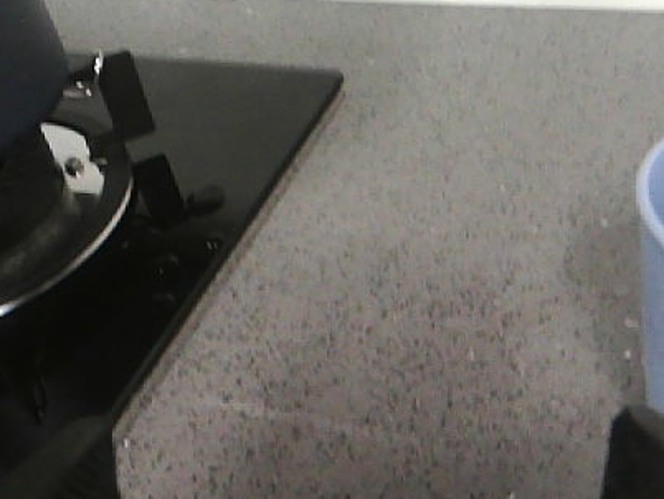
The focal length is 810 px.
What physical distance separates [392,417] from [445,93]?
0.23 m

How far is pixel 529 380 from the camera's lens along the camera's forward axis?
305 millimetres

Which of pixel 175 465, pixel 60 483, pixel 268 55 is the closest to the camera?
pixel 60 483

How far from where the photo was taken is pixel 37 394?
33.0cm

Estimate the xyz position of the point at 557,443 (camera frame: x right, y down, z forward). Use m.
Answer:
(0.080, 0.069, 0.283)

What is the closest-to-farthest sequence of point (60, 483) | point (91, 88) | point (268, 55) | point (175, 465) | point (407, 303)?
point (60, 483)
point (175, 465)
point (407, 303)
point (91, 88)
point (268, 55)

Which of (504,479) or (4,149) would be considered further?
(4,149)

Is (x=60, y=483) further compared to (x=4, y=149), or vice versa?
(x=4, y=149)

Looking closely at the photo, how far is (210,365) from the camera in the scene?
336 millimetres

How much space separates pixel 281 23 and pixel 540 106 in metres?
0.20

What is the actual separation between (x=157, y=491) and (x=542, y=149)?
247 millimetres

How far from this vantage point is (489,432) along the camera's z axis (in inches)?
11.46

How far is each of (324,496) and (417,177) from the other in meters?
0.18

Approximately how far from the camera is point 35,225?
393 mm

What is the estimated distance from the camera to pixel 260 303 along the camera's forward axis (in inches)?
14.17

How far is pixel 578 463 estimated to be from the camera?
276mm

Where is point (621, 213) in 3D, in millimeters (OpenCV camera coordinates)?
(132, -16, 365)

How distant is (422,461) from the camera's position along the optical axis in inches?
11.28

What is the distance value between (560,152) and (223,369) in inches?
7.90

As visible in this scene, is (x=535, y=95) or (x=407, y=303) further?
(x=535, y=95)

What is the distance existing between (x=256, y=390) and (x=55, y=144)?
0.21 m

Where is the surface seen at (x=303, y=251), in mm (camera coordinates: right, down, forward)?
(-14, 1, 380)

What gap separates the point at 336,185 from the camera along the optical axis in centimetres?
41.4
